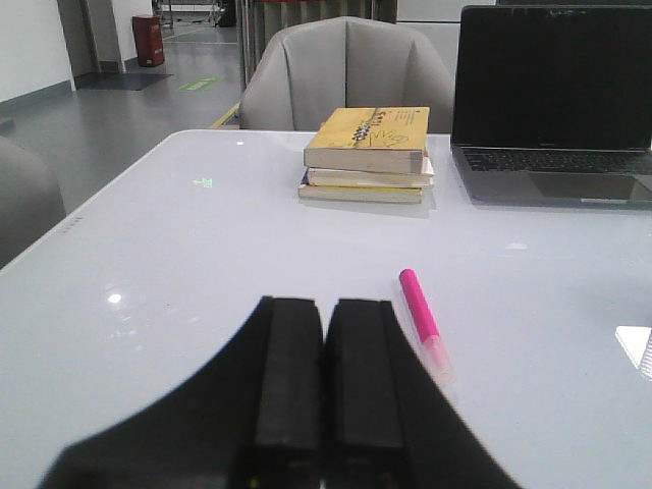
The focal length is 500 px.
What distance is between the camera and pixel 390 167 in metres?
0.604

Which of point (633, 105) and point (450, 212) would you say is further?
point (633, 105)

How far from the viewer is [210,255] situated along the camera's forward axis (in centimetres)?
50.5

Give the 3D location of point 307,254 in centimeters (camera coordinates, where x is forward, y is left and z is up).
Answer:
(50.5, 2.0, -3.3)

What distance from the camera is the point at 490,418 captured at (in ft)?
1.046

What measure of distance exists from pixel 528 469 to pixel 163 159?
64.7cm

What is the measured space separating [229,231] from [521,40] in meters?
0.520

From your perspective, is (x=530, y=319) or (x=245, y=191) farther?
(x=245, y=191)

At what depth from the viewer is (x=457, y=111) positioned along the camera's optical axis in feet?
2.562

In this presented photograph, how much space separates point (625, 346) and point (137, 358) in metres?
0.363

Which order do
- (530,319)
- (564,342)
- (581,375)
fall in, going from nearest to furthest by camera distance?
(581,375) < (564,342) < (530,319)

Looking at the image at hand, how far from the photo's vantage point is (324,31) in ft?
3.705

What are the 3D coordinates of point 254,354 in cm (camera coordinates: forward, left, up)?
(9.2, 1.3, -2.4)

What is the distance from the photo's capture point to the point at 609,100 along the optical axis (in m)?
0.758

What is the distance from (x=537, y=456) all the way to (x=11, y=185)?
28.07 inches

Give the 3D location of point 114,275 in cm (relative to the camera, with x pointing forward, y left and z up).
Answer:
(47.0, 19.9, -5.0)

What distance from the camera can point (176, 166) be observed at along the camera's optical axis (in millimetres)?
738

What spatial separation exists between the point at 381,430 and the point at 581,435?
293 millimetres

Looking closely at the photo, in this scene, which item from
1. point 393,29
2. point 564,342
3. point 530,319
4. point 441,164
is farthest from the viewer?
point 393,29

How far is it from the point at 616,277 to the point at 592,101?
1.309 ft

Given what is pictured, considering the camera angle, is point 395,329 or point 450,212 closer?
point 395,329

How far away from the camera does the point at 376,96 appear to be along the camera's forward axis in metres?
1.142

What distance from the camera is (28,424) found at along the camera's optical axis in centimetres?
31.6
